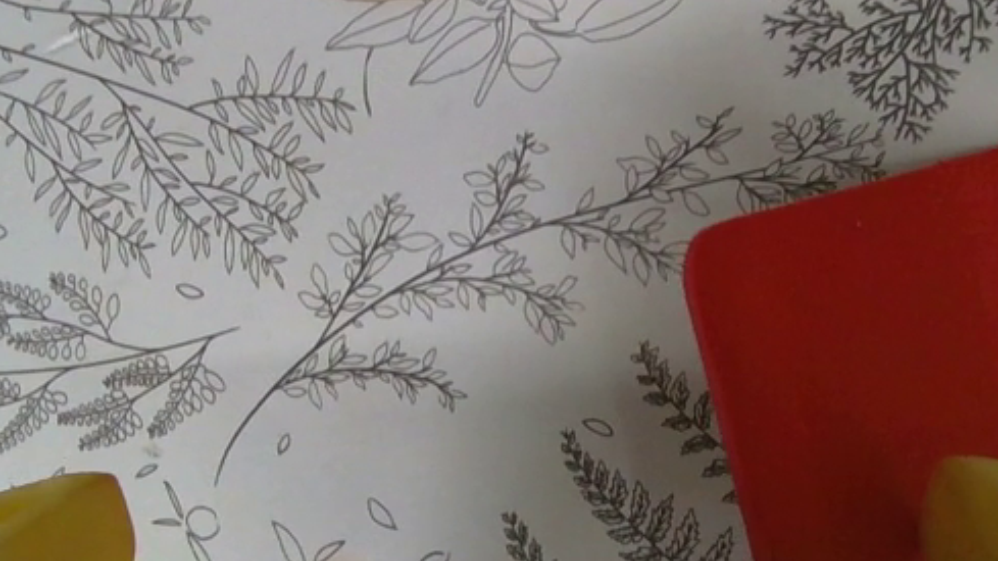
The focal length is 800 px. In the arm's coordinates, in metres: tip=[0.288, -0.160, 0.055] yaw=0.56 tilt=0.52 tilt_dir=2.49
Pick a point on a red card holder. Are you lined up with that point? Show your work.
Red card holder: pixel (894, 325)
Spot straight below the gripper: (570, 425)
Offset right in the image ~ 0.044 m
Offset up in the image ~ 0.021 m
Image right, in the arm's axes = (cos(yaw), sin(yaw)) = (cos(0.56), sin(0.56)) = (0.847, 0.531)
Image up, in the arm's axes = (-sin(yaw), cos(yaw)) = (-0.531, 0.847)
Move = offset right * image right + offset up * image up = 0.044 * (0.847, 0.531) + 0.021 * (-0.531, 0.847) = (0.026, 0.041) m
Target = tip + move = (0.288, -0.160) + (0.026, 0.041) = (0.314, -0.119) m
Distance to move = sqrt(0.026**2 + 0.041**2) = 0.049 m
Lined up (within 0.02 m)? 0.049 >= 0.02, so no
